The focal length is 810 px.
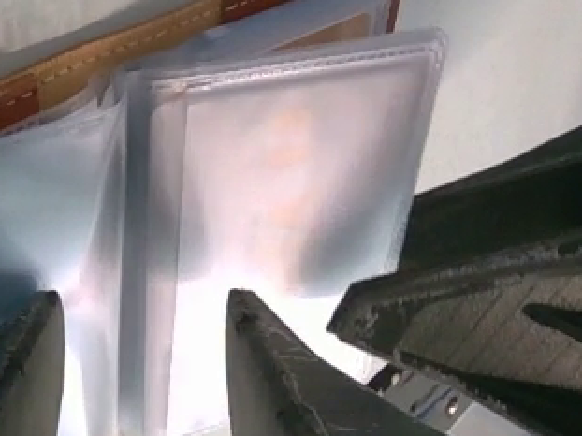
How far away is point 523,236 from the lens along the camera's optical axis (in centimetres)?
18.7

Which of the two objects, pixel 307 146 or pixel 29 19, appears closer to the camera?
pixel 29 19

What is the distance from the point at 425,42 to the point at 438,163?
0.130 m

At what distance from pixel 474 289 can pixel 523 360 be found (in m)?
0.022

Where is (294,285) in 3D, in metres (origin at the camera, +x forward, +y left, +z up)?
(0.176, 0.000, -0.014)

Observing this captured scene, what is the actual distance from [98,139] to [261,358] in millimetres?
48

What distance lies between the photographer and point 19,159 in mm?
120

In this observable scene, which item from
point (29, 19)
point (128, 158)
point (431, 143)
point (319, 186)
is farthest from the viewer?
point (431, 143)

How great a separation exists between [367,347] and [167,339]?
0.136 feet

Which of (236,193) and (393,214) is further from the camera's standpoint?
(393,214)

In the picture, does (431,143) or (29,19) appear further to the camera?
(431,143)

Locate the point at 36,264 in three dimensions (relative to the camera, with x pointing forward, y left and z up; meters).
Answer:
(0.134, 0.044, -0.008)

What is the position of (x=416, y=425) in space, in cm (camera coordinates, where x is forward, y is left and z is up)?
(8.9, -1.3, -2.2)

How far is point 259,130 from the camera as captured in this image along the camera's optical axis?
14.6 cm

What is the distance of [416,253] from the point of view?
0.187 metres

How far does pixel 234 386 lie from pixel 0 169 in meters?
0.050

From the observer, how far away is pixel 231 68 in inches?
5.43

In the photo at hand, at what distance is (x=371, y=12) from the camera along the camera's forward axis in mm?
176

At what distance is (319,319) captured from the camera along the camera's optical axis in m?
0.188

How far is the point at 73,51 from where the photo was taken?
4.88 inches

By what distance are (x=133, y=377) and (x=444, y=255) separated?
74mm

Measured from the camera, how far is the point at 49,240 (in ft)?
0.438

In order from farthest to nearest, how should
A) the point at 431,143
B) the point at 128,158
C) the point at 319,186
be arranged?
the point at 431,143
the point at 319,186
the point at 128,158
